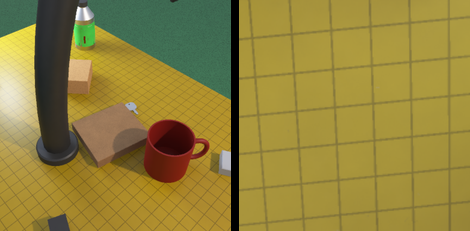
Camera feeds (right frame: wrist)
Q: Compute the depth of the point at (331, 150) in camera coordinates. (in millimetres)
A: 379
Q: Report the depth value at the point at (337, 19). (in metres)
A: 0.361
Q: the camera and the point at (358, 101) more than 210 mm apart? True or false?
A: true
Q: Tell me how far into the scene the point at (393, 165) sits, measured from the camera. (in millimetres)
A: 391
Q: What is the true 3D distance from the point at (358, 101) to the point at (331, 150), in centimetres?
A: 3.4
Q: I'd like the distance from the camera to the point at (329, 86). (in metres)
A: 0.369
